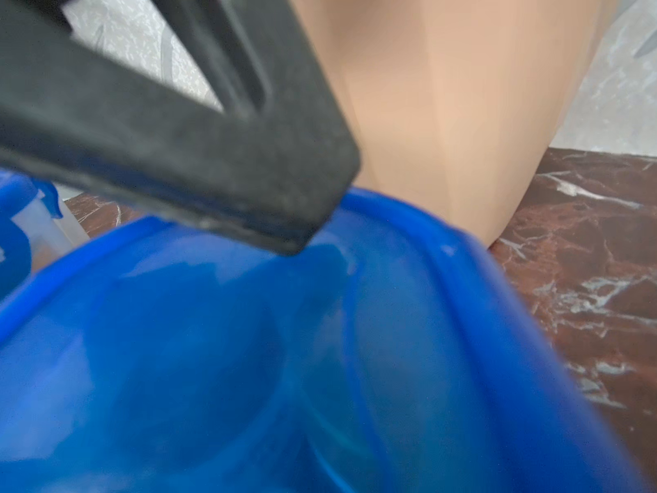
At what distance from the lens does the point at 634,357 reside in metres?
0.172

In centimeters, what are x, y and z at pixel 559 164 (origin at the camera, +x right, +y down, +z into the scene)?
(27.7, -9.2, 34.5)

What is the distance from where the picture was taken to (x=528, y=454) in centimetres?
7.1

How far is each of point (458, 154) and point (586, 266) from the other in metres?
0.155

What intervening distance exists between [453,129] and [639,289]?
0.601ft

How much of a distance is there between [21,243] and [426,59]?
181mm

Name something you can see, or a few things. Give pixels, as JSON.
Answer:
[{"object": "lid", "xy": [230, 342]}]

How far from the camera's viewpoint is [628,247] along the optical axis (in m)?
0.235

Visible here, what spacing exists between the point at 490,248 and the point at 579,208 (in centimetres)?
10.9

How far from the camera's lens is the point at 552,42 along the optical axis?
0.445ft

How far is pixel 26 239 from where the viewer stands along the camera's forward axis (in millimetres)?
96

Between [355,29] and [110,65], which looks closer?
[110,65]

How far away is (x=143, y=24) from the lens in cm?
54.6

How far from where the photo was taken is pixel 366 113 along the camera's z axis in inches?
6.41

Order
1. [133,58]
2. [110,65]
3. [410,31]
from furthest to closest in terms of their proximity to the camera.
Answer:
[133,58]
[410,31]
[110,65]

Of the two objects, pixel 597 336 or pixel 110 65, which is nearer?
pixel 110 65

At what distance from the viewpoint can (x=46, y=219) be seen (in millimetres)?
112

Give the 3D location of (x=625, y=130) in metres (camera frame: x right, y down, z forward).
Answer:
(0.365, -0.133, 0.357)
